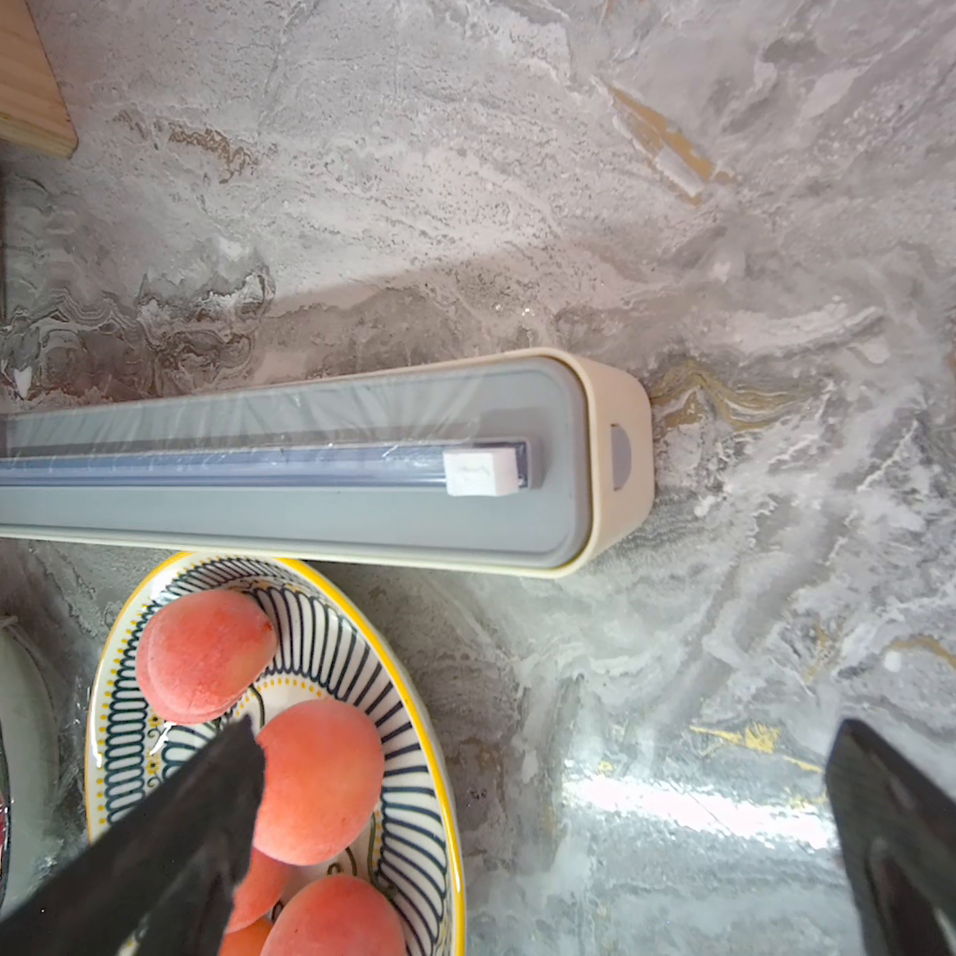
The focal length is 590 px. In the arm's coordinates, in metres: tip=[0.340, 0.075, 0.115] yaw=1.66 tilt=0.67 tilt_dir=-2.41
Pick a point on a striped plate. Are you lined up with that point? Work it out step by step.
Striped plate: pixel (334, 658)
Going straight down, the gripper lands at: (679, 607)
Gap right in the picture: about -0.139 m
Gap up in the picture: about -0.033 m
Picture right, in the arm's axes = (cos(yaw), sin(yaw)) = (cos(1.66), sin(1.66)) = (-0.089, 0.996)
Picture up, in the arm's axes = (-sin(yaw), cos(yaw)) = (-0.996, -0.089)
Move = gap right * picture right + gap up * picture up = -0.139 * (-0.089, 0.996) + (-0.033) * (-0.996, -0.089) = (0.045, -0.136) m
Goal = tip + move = (0.340, 0.075) + (0.045, -0.136) = (0.385, -0.061) m
Distance to move = sqrt(0.045^2 + (-0.136)^2) = 0.143 m
Lined up (within 0.02 m)? 0.143 >= 0.02, so no
